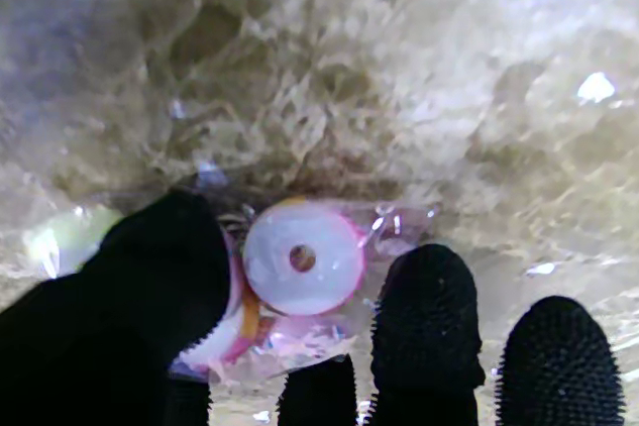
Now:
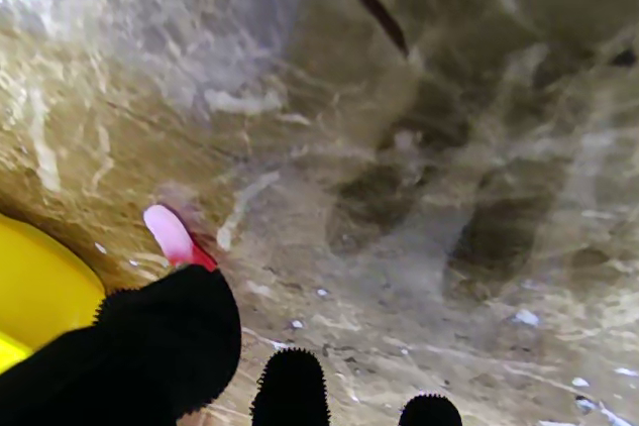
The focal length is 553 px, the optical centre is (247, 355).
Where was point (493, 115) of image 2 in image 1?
out of view
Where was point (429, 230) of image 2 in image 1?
[3, 44]
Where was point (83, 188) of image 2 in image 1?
out of view
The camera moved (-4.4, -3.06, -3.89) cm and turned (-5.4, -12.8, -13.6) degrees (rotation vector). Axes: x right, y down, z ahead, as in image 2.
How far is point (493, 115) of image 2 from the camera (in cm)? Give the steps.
Match in image 1: out of view, so can't triangulate
Estimated depth ≈ 8.8 cm
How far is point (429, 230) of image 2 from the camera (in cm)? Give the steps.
Match in image 1: (3, 44)
Lens distortion: small
Corrected for the turn = (3, 44) rotated by (5.4, 12.8, 13.6) degrees = (212, -44)
Disparity in y = -44 − 230 = -274 px
Pixels from centre = -44 − 355 = -399 px
Depth = (focal length × move down − pixels from centre × move ahead) ÷ disparity = (553 × (-3.06) − (-399) × (-3.89)) ÷ (-274) = (-1692.18 − 1552.11) ÷ (-274) = -3244.29 ÷ (-274) = 11.8 cm
